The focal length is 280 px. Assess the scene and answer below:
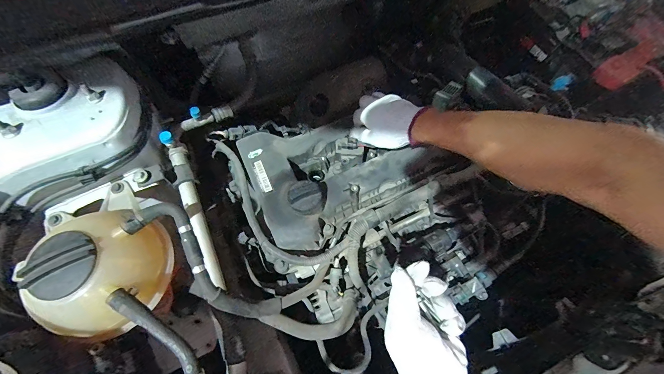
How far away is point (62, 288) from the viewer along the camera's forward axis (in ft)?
1.000

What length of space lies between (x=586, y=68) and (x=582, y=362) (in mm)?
523

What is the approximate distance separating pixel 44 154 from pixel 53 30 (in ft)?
0.662

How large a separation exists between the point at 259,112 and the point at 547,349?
78.3cm

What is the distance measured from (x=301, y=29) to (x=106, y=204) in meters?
0.573

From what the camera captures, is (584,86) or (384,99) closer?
(384,99)

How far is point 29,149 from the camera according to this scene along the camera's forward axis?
14.70 inches

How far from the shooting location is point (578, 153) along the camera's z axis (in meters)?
0.281

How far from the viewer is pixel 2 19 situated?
0.380 metres

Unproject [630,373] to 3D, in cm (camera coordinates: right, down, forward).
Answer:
(35.1, 21.8, 33.1)

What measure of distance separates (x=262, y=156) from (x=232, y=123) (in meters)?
0.329

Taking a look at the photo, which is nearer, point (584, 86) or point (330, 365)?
point (330, 365)

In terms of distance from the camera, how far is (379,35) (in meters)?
0.665

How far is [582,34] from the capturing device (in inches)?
20.69

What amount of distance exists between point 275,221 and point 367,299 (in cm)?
22.4

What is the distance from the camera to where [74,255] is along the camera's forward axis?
0.307m

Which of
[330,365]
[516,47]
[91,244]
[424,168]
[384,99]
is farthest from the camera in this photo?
[516,47]

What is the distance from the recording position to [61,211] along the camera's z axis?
411 mm

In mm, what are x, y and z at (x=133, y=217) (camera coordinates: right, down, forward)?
(-243, 37, 345)

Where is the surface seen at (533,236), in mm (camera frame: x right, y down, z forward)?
(411, 102, 573)

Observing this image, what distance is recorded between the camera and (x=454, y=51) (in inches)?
23.22

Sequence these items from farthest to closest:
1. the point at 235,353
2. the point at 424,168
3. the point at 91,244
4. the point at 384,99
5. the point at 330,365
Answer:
the point at 424,168 → the point at 384,99 → the point at 330,365 → the point at 235,353 → the point at 91,244

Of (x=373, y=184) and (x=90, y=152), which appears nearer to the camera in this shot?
(x=90, y=152)
